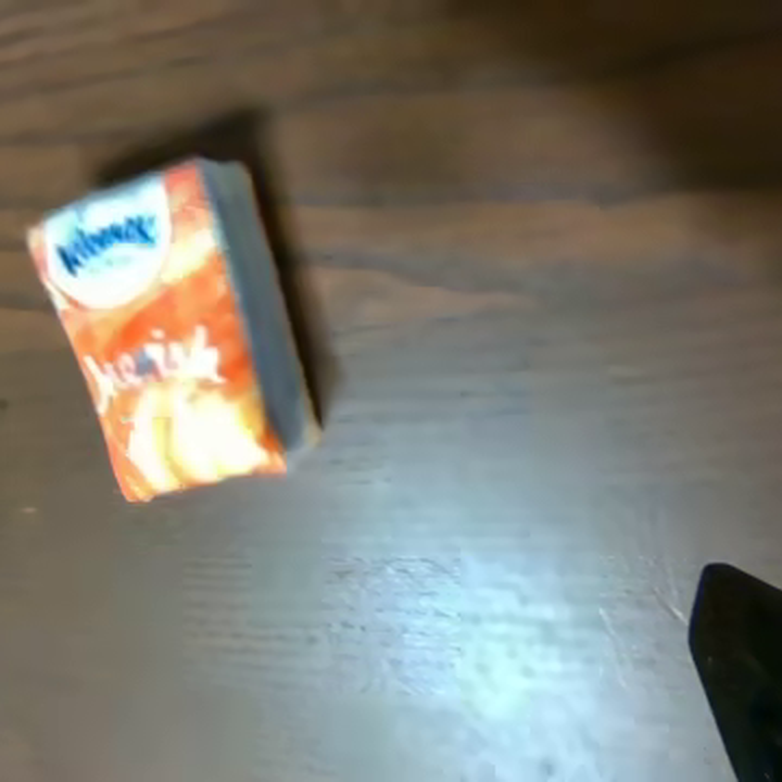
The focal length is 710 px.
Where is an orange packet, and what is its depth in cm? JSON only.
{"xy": [150, 253], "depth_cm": 15.8}
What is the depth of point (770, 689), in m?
0.077
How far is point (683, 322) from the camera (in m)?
0.155
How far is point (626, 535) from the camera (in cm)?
17.0
